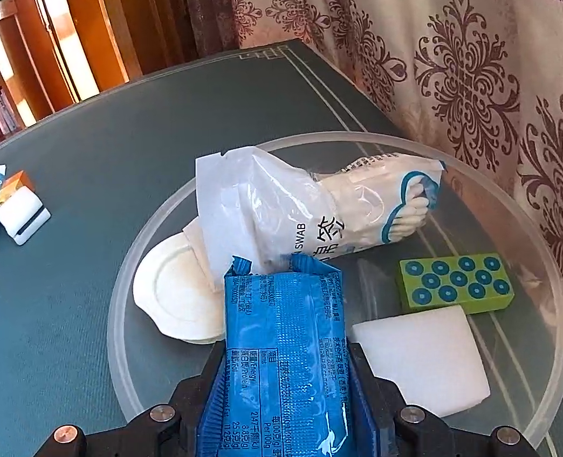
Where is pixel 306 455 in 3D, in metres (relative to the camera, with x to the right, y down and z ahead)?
(0.007, 0.066, 0.081)

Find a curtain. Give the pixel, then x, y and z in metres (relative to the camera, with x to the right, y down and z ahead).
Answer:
[474,61], at (0.128, -0.117, 0.177)

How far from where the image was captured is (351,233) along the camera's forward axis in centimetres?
14.9

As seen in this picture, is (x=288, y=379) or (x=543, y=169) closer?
(x=288, y=379)

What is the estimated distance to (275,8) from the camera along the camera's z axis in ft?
1.805

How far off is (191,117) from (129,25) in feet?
1.294

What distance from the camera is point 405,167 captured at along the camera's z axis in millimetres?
155

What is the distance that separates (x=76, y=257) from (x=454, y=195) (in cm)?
28.5

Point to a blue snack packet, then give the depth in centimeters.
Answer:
[285, 374], 9.9 centimeters

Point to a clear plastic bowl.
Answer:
(549, 309)

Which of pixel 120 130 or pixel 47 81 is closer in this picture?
pixel 120 130

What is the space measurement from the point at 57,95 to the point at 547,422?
1739 millimetres

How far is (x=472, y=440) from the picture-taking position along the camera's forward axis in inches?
2.46

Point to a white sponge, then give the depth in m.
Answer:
(420, 363), 0.112 m

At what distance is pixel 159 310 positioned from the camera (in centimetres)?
14.7

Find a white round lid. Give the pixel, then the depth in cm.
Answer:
(177, 298), 15.2 cm

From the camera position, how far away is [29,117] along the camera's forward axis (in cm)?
105.4

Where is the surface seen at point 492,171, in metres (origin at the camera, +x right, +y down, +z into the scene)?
(0.148, -0.044, 0.198)

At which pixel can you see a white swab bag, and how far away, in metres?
[285,212], 0.140 metres

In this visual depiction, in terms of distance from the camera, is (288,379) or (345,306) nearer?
(288,379)

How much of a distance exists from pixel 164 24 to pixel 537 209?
83.8cm

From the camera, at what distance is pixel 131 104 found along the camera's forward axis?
1.413 ft

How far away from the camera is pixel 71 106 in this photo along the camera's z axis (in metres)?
0.520
